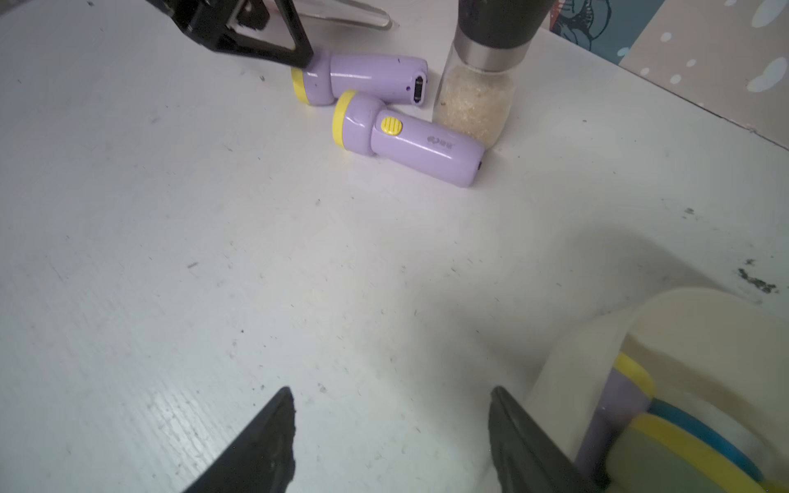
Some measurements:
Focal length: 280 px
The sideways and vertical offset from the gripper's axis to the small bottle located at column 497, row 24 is 6 cm right and 12 cm up.
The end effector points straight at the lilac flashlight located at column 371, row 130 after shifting 2 cm left and 6 cm up.
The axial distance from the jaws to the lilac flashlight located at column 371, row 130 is 17 cm.
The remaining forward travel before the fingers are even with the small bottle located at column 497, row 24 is 13 cm.
